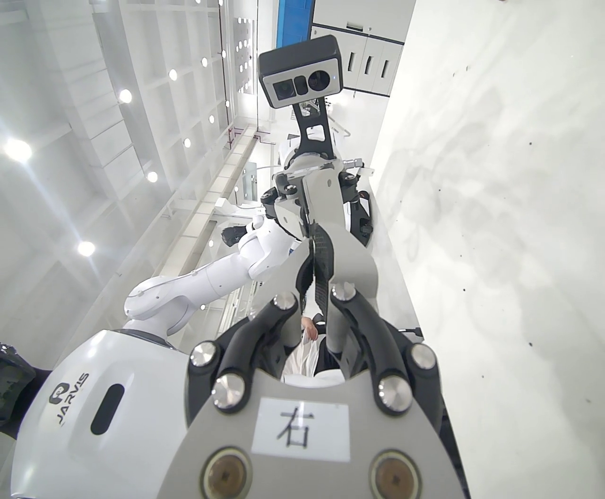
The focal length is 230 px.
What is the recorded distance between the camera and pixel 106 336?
40.1cm

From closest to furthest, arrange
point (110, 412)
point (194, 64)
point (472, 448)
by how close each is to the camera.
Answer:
point (472, 448), point (110, 412), point (194, 64)

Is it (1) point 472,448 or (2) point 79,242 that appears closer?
(1) point 472,448

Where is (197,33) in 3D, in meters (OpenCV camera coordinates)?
(-2.257, -4.130, 4.252)

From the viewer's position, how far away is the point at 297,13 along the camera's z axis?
4.968 ft

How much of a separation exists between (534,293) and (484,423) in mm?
119

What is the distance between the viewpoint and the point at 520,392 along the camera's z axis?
0.480 feet

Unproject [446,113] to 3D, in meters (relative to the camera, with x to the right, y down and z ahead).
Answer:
(0.162, -0.146, 0.259)

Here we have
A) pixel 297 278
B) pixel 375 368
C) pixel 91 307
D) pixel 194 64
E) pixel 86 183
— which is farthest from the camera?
pixel 194 64

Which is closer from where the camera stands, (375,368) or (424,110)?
(375,368)

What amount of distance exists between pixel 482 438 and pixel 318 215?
0.228m

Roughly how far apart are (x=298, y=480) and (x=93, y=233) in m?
4.420

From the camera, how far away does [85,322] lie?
10.108 ft

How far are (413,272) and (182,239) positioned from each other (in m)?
5.300

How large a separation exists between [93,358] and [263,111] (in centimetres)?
671.3

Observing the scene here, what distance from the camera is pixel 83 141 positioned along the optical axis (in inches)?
108.47

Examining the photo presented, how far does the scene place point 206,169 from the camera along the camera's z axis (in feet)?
17.821

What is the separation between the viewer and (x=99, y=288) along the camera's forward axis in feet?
10.801

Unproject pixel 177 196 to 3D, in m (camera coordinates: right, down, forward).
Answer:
(-2.783, -0.875, 4.705)

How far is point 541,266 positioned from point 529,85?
5.32 inches

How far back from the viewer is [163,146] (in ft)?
13.512

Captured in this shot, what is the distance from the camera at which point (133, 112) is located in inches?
134.50

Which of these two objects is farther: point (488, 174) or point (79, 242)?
point (79, 242)
